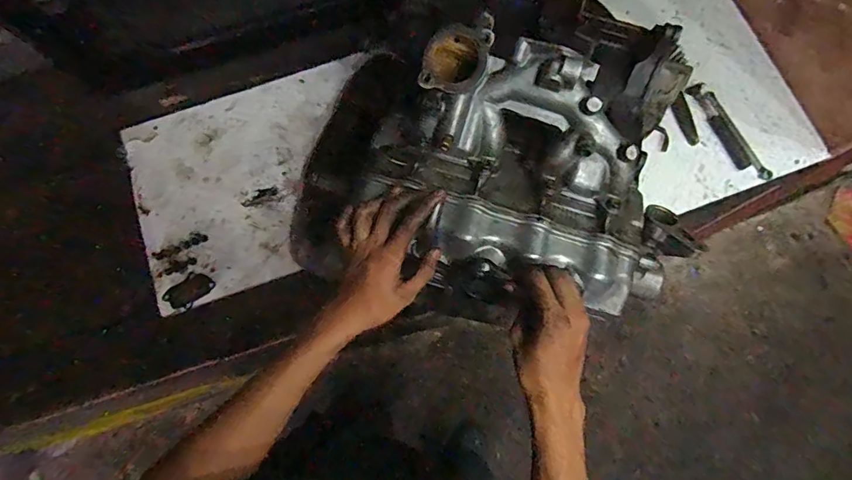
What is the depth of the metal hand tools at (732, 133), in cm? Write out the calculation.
Endpoints: (692, 85), (762, 179)
Real span ≈ 21.0 cm
Span in pixels = √((762 - 692)² + (179 - 85)²) = 117 px
Focal length ≈ 460 px
Distance = focal length × real span / span in pixels = 460 × 21.0 / 117 = 82.6 cm
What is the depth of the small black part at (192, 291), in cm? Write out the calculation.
Endpoints: (170, 305), (208, 276)
Real span ≈ 8.1 cm
Span in pixels = √((208 - 170)² + (305 - 276)²) = 48 px
Distance = focal length × real span / span in pixels = 460 × 8.1 / 48 = 77.6 cm
